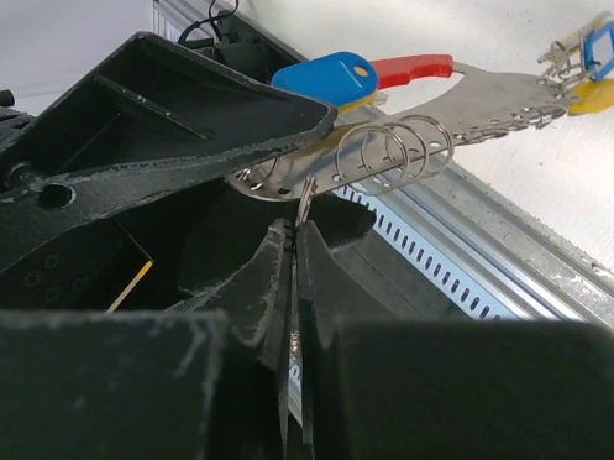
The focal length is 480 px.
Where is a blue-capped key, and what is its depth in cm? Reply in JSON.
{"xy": [609, 26], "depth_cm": 28.2}
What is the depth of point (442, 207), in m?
0.43
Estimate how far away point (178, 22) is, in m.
0.73
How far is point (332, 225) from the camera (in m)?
0.17
